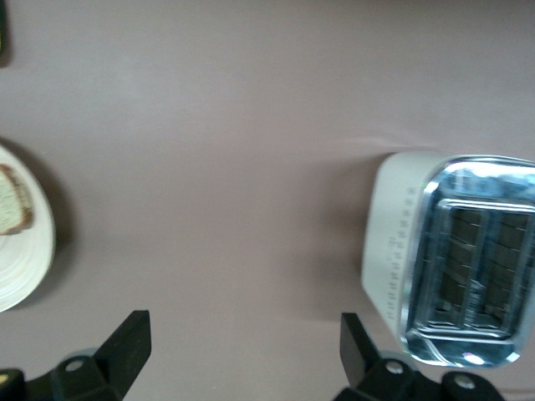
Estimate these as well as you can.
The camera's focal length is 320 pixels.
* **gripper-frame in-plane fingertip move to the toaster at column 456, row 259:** right: 22.9 cm; down: 3.1 cm
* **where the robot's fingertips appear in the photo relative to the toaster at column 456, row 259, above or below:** below
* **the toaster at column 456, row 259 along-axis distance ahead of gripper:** 20.4 cm
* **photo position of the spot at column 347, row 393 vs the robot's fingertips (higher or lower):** lower
